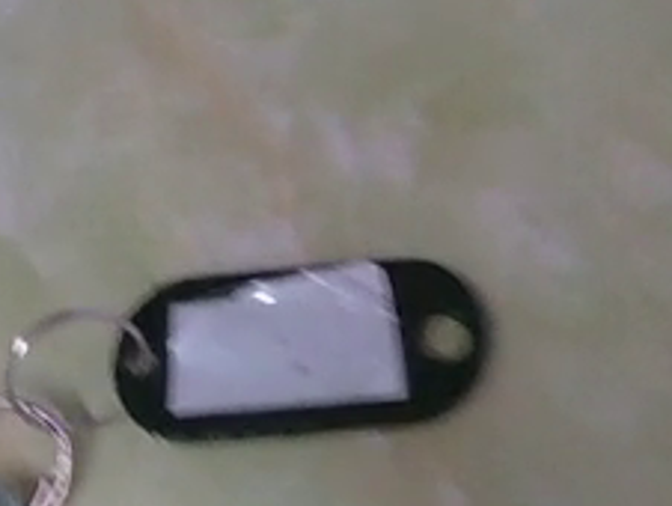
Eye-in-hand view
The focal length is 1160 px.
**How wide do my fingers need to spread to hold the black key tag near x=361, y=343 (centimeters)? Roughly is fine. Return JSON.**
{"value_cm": 2}

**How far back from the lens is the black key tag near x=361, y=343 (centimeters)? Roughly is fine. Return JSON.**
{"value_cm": 15}

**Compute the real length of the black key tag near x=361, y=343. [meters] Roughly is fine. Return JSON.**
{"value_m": 0.05}

